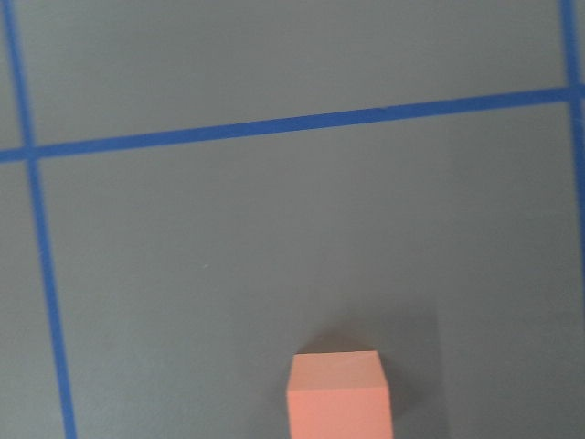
depth reading for the spot at pixel 39,324:
34.4 centimeters.
depth reading for the spot at pixel 461,155:
30.4 centimeters.
depth reading for the spot at pixel 196,389:
33.4 centimeters.
depth reading for the spot at pixel 464,204:
30.6 centimeters.
depth reading for the spot at pixel 569,284:
30.1 centimeters.
